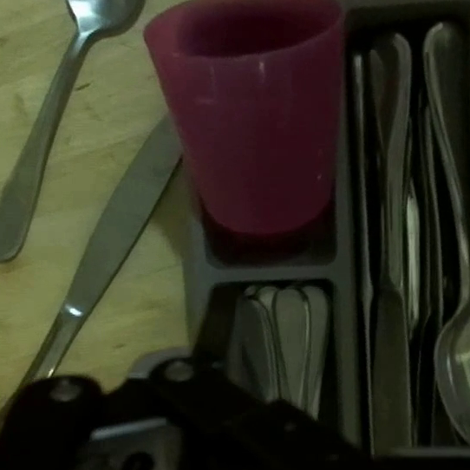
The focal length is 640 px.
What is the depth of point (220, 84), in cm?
21.3
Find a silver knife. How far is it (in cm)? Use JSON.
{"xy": [146, 177], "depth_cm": 32.4}
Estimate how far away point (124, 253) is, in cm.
32.9
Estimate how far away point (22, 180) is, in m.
0.332
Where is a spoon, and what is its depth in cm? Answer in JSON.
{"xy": [112, 3], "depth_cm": 31.0}
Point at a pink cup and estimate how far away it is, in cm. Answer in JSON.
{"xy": [277, 93], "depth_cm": 21.7}
